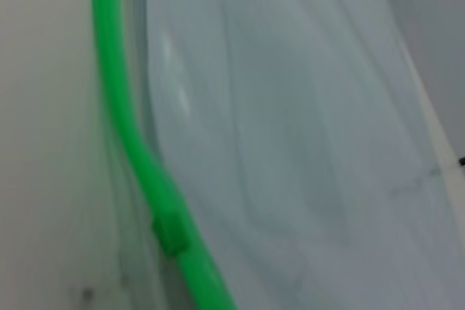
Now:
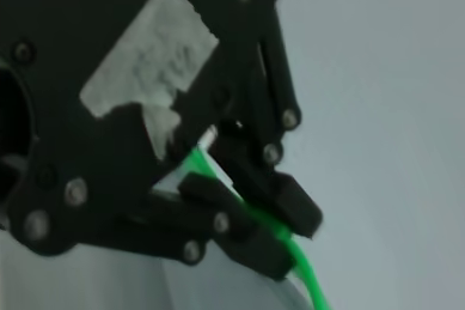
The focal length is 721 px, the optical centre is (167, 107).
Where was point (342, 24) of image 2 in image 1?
out of view
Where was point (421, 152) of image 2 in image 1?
out of view
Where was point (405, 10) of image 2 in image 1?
out of view
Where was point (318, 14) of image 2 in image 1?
out of view
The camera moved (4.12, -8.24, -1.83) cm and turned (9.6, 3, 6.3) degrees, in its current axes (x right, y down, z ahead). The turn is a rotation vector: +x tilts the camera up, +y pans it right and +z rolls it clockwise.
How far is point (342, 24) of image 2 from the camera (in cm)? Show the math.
Same point in image 1: out of view, so can't triangulate
Estimated depth ≈ 48.2 cm
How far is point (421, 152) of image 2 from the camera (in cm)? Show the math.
Same point in image 1: out of view, so can't triangulate
Estimated depth ≈ 44.3 cm
